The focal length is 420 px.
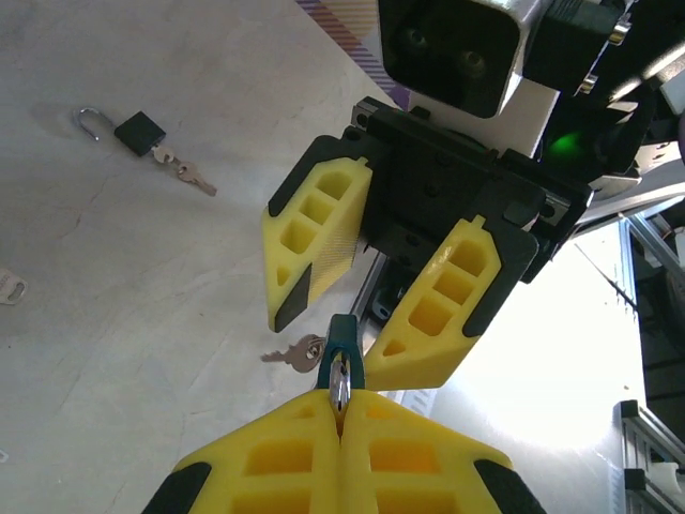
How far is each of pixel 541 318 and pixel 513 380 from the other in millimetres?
142

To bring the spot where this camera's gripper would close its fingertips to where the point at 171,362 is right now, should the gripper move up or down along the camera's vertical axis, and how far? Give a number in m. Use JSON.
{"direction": "down", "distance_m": 0.043}

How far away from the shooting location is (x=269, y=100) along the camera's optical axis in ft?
1.58

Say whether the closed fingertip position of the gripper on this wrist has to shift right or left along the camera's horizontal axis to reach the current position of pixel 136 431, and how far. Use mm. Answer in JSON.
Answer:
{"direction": "left", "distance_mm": 138}

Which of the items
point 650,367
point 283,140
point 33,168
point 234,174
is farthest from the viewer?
point 650,367

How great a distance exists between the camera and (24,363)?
0.870 ft

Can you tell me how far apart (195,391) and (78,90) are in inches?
10.64

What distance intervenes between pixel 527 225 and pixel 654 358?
6.112 feet

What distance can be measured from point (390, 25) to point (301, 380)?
31.1 cm

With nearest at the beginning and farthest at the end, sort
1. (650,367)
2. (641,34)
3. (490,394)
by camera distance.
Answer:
(641,34) → (490,394) → (650,367)

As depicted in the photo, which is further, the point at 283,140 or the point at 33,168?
the point at 283,140

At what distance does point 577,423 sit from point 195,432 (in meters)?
0.54

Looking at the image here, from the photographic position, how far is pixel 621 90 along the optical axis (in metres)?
0.17

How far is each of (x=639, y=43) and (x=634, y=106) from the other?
0.189 ft

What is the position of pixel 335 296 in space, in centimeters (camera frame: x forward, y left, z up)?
(43.0, 0.1, -3.8)

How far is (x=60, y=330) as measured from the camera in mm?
283

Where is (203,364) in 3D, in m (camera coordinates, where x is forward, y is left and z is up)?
(0.330, 0.104, -0.083)

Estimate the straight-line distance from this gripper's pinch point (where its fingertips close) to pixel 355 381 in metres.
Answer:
0.009

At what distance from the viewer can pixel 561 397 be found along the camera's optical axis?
59.4 cm

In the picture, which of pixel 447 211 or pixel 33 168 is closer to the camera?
pixel 447 211

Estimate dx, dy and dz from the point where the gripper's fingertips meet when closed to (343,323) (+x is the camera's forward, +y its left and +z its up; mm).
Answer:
(21, -1, 18)

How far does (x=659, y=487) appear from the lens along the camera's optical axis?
2.018ft

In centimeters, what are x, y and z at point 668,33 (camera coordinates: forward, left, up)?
(15.3, -12.1, 8.2)

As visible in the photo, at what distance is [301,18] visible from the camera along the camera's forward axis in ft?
1.89

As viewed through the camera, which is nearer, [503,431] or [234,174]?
[234,174]

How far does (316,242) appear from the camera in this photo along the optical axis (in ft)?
0.46

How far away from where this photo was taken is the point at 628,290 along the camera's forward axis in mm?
884
